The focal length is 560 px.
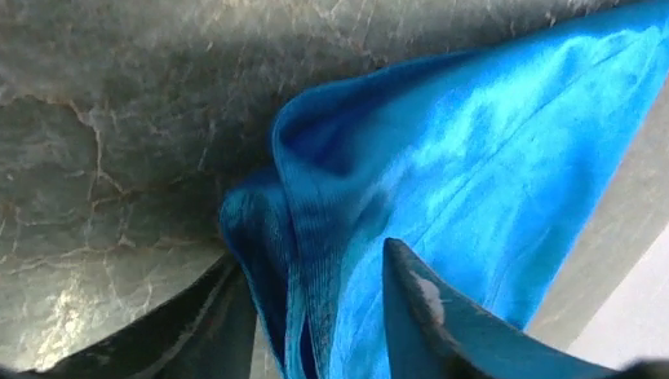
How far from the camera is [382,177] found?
13.7 centimetres

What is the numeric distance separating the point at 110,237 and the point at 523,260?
220 mm

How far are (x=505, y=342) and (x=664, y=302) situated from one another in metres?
0.787

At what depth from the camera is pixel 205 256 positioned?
142 mm

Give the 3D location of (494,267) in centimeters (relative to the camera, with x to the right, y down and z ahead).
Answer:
(7.3, 3.5, 25.7)

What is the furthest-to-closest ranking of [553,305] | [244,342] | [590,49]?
[553,305] > [590,49] > [244,342]

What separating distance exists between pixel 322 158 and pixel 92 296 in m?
0.060

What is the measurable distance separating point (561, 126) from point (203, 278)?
0.167 m

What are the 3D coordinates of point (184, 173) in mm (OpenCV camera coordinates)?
(-33, -3, 121)

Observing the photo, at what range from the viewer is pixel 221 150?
0.124 metres

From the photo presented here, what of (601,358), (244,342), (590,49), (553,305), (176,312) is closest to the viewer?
(176,312)

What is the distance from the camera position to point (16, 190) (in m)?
0.097

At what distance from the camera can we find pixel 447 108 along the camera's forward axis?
0.484 feet

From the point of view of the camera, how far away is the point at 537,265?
29.2cm

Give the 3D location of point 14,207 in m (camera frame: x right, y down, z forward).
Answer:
(-0.057, 0.003, 0.099)

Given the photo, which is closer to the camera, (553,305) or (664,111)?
(664,111)

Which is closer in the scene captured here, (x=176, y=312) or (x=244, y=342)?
(x=176, y=312)

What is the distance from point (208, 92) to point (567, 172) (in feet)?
0.639

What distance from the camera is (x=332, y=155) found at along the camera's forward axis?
129mm

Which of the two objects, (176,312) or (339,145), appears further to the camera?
(339,145)

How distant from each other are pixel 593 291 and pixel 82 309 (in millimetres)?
610

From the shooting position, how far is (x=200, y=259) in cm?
14.1

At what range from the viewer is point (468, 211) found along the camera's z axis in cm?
20.9
